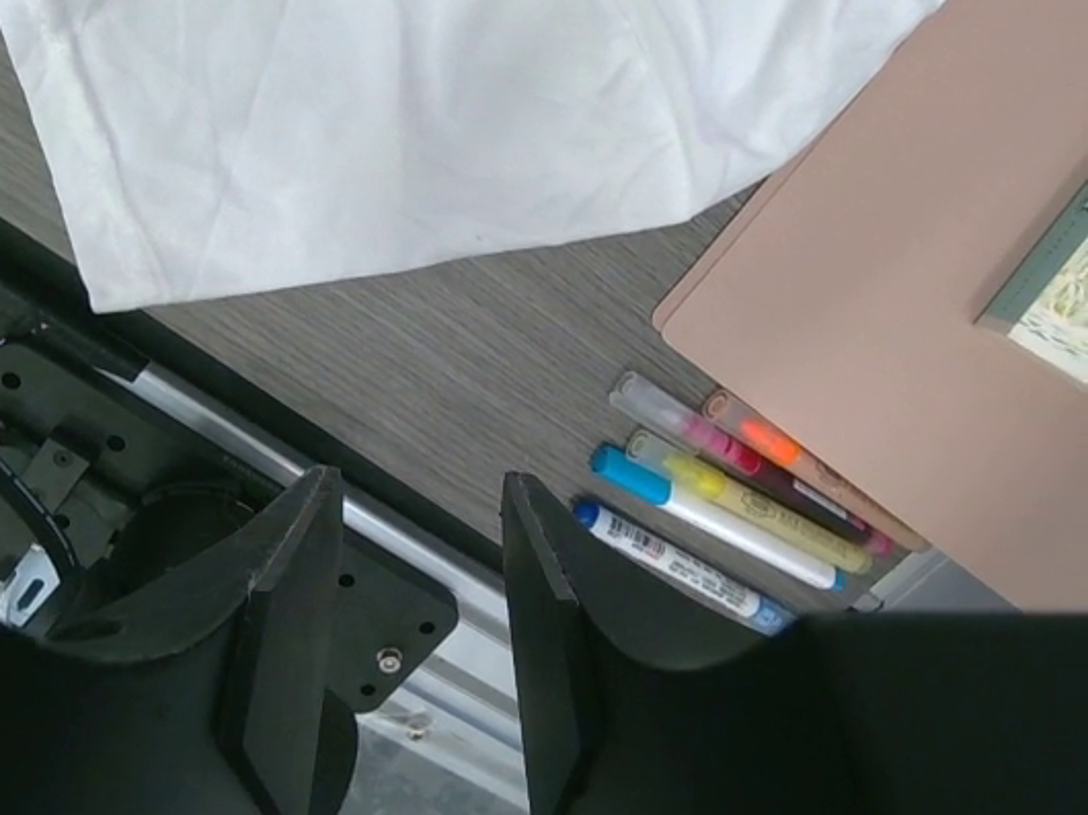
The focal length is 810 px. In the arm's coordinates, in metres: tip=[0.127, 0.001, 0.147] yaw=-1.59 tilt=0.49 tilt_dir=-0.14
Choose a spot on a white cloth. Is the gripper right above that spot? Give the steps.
White cloth: pixel (288, 91)
Spot straight below the gripper: (399, 289)
Offset right in the image ≈ -0.034 m
Offset up in the image ≈ 0.064 m
Image right, in the arm's axes = (cos(yaw), sin(yaw)) = (cos(-1.59), sin(-1.59)) = (-0.019, -1.000)
Image up, in the arm's axes = (-sin(yaw), cos(yaw)) = (1.000, -0.019)
Move = offset right * image right + offset up * image up = -0.034 * (-0.019, -1.000) + 0.064 * (1.000, -0.019) = (0.065, 0.033) m
New position = tip + move = (0.127, 0.001) + (0.065, 0.033) = (0.192, 0.034) m
Length of the move = sqrt(0.065^2 + 0.033^2) = 0.073 m
Lined up (within 0.02 m)? 0.073 >= 0.02, so no
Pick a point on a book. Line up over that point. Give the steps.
Book: pixel (1039, 306)
Spot straight below the gripper: (399, 289)
Offset right in the image ≈ 0.208 m
Offset up in the image ≈ 0.003 m
Image right, in the arm's axes = (cos(yaw), sin(yaw)) = (cos(-1.59), sin(-1.59)) = (-0.019, -1.000)
Image up, in the arm's axes = (-sin(yaw), cos(yaw)) = (1.000, -0.019)
Move = offset right * image right + offset up * image up = 0.208 * (-0.019, -1.000) + 0.003 * (1.000, -0.019) = (-0.001, -0.208) m
New position = tip + move = (0.127, 0.001) + (-0.001, -0.208) = (0.126, -0.207) m
Length of the move = sqrt((-0.001)^2 + (-0.208)^2) = 0.208 m
Lined up before the move (within 0.02 m)? 0.208 >= 0.02, so no
